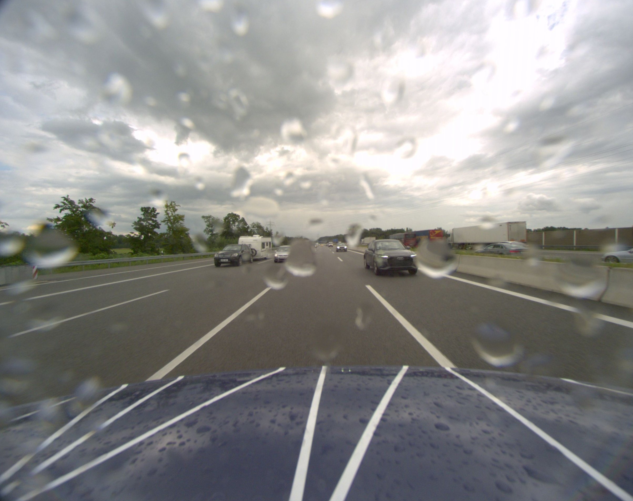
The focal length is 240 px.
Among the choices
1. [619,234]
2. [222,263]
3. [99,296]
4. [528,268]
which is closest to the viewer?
[528,268]

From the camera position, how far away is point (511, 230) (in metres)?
30.8

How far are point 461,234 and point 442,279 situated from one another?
128 feet

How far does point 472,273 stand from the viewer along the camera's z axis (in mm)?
10021

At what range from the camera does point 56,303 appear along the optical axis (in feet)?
26.3

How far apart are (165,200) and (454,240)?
53079 mm

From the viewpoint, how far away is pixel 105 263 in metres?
21.9

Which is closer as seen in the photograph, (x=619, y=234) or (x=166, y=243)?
(x=619, y=234)

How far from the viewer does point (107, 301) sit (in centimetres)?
812

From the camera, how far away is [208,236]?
68045 millimetres

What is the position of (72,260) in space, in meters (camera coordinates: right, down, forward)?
(-22.17, 0.92, 22.67)

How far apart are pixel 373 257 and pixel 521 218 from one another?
29.6m

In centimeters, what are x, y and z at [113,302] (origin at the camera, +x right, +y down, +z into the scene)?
(-640, 164, 787)

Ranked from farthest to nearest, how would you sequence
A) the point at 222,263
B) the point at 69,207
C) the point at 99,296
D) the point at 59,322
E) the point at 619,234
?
the point at 619,234
the point at 69,207
the point at 222,263
the point at 99,296
the point at 59,322

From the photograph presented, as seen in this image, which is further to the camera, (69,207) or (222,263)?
(69,207)

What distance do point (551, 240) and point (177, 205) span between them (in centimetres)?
6299

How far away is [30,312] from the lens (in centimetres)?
706

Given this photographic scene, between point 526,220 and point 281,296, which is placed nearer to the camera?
point 281,296

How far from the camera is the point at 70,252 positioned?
26792 mm

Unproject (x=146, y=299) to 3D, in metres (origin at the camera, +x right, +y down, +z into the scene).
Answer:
(-5.50, 1.60, 8.04)

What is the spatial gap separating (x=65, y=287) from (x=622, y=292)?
19334 mm

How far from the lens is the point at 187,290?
9534 millimetres

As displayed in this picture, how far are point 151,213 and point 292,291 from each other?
120 ft
